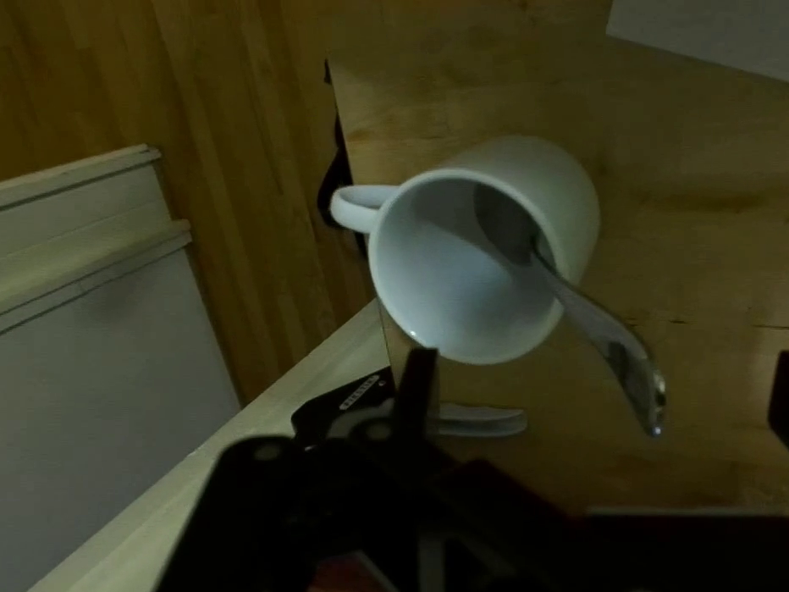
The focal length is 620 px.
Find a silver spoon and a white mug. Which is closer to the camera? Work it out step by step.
Silver spoon: at (504, 221), depth ≈ 31.2 cm
White mug: at (471, 310), depth ≈ 27.5 cm
Comparison: 27.5 < 31.2
Answer: white mug
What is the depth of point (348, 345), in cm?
86.3
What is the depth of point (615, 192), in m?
0.304
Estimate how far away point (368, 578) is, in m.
0.285
